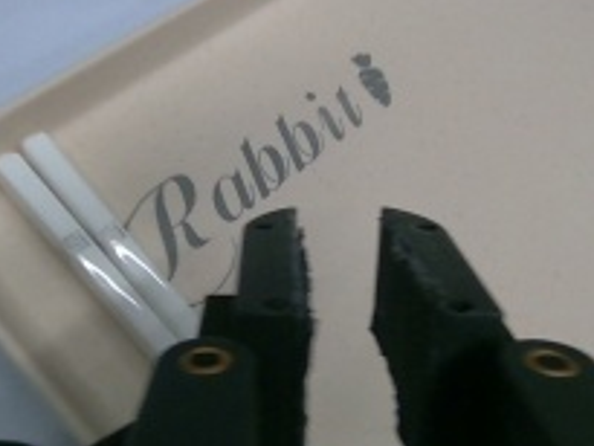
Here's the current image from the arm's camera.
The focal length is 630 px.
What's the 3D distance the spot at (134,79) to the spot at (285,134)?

45 mm

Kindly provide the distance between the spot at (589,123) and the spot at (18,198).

171 mm

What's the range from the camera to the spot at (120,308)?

149 mm

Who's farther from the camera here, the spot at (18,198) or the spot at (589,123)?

The spot at (589,123)

